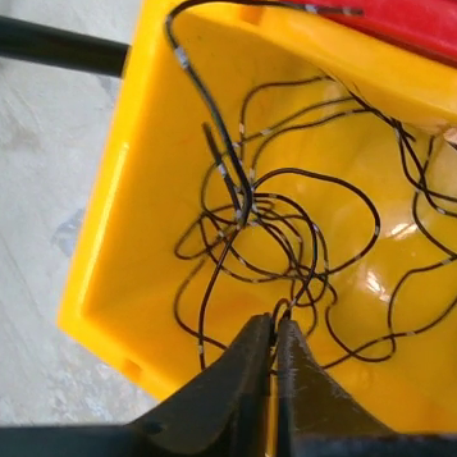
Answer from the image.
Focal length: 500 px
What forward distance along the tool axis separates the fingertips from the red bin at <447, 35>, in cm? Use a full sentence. Along the tool axis, the red bin at <447, 35> sits beyond the tool tip by 2.3cm.
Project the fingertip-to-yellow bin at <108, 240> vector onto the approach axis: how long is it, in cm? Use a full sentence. The along-axis distance from the fingertips to the yellow bin at <108, 240> works out to 2.5cm.
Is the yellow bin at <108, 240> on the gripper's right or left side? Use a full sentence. To bring the tool in line with the yellow bin at <108, 240>, nudge it left.
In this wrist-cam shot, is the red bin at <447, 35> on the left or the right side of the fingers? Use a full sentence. Relative to the end effector, the red bin at <447, 35> falls on the right.
